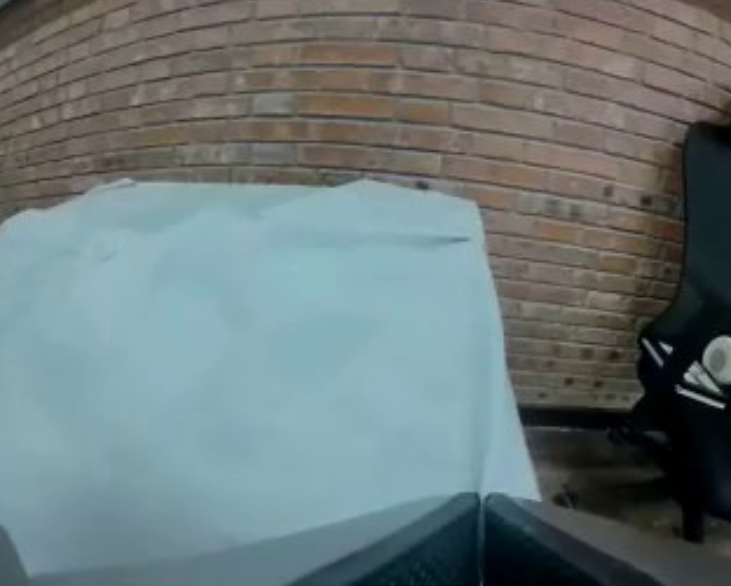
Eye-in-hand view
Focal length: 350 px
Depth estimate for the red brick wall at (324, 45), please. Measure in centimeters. 76.8 centimeters.
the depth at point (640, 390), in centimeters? 88.1 centimeters.
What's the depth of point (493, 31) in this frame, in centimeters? 65.4 centimeters.
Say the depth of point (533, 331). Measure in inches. 35.7 inches.
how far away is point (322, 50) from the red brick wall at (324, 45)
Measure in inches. 0.5 inches.
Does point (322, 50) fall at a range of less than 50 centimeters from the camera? No.
